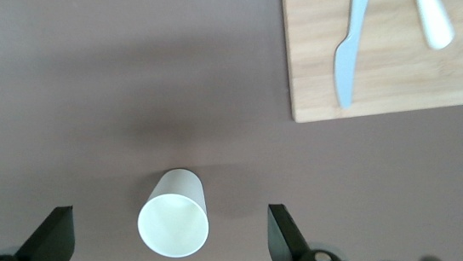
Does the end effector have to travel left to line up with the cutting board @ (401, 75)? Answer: No.
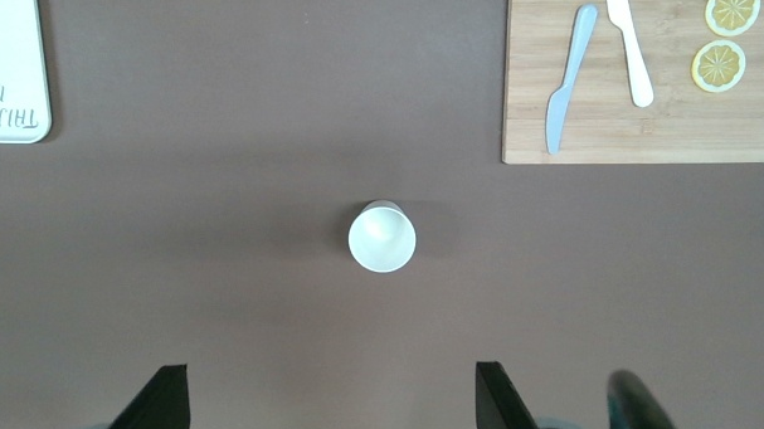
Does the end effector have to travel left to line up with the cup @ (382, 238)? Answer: No.
